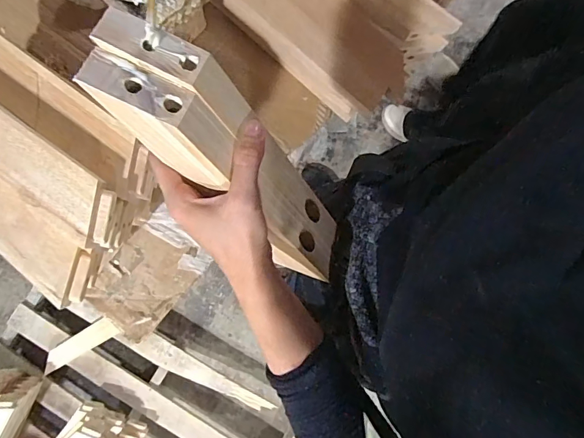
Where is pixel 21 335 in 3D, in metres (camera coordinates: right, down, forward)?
(-0.810, 0.349, 1.193)

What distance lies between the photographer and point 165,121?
0.265 meters

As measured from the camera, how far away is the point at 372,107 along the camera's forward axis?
2.063 feet

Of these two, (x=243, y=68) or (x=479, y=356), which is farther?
(x=243, y=68)

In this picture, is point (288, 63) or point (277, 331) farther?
point (288, 63)

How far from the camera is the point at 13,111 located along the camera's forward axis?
0.417 meters

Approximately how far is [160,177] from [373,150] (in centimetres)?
120.2

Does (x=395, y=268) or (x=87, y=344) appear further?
(x=87, y=344)

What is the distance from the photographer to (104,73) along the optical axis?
0.263 meters

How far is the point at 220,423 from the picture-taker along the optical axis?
4.207 ft

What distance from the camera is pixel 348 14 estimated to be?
0.620 metres

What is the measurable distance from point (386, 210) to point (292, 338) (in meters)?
0.136

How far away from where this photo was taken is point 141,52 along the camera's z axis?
26.6cm

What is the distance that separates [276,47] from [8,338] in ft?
3.781

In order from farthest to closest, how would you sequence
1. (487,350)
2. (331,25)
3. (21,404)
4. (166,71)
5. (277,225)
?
(21,404), (331,25), (277,225), (166,71), (487,350)

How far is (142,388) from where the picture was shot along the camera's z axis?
4.020 feet

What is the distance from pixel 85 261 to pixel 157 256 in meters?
0.253

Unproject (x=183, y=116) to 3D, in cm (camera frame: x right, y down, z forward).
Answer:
(-7.1, -6.7, 27.0)

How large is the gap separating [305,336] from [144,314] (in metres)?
0.412

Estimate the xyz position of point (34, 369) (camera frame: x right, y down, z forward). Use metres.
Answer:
(-0.759, 0.444, 1.179)

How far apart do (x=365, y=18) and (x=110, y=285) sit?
568 millimetres

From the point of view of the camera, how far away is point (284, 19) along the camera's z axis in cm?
61.9

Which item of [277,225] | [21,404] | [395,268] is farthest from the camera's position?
[21,404]
